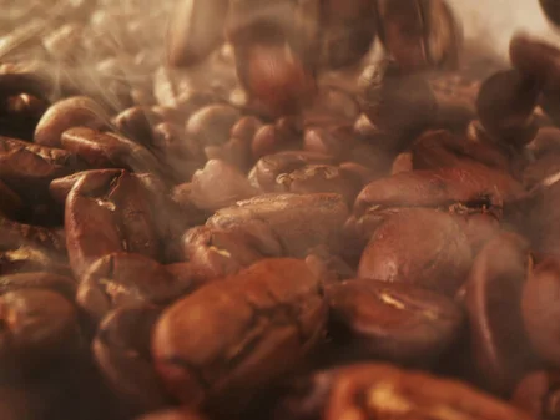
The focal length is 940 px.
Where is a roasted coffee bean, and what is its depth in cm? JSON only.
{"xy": [240, 333], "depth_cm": 5.6}
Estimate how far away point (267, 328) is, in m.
0.057
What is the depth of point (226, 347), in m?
0.055
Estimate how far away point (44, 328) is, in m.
0.058
